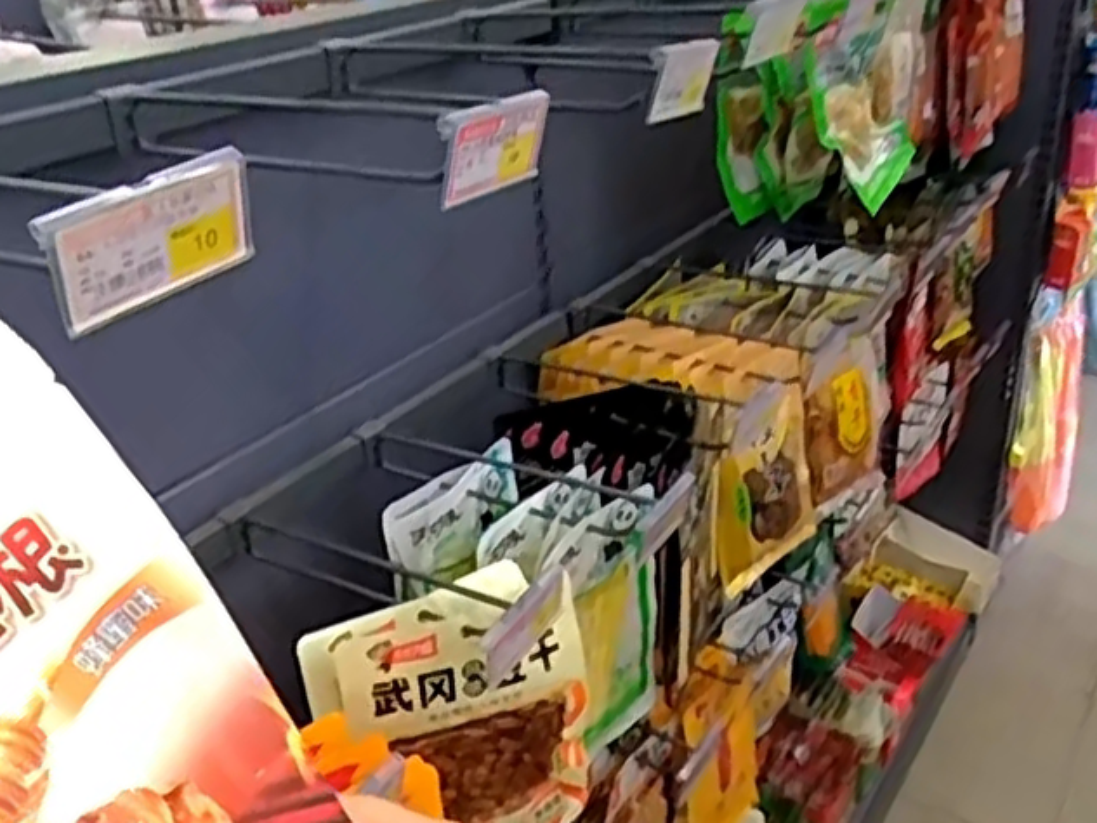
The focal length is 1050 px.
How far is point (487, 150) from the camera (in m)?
0.513
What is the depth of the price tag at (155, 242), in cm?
37.7
